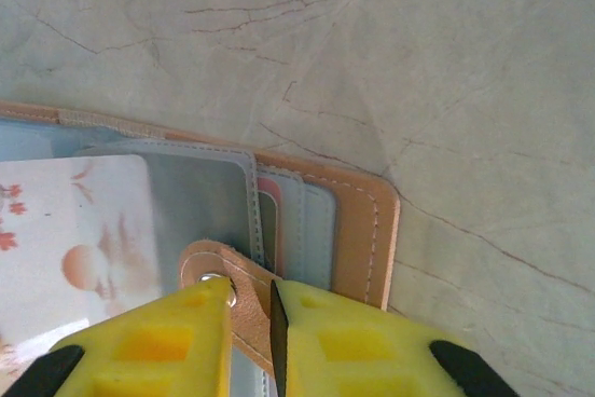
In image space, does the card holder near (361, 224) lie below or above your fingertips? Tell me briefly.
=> In the picture, the card holder near (361, 224) is above the fingertips.
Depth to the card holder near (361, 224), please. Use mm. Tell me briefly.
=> 82 mm or so.
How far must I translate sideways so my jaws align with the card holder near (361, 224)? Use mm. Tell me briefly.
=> My estimate is 20 mm to the right.
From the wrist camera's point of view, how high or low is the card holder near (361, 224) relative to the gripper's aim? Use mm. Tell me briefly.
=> Offset is 21 mm up.
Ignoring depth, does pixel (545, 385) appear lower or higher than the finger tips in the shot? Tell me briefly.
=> Pixel (545, 385) is lower in the shot.
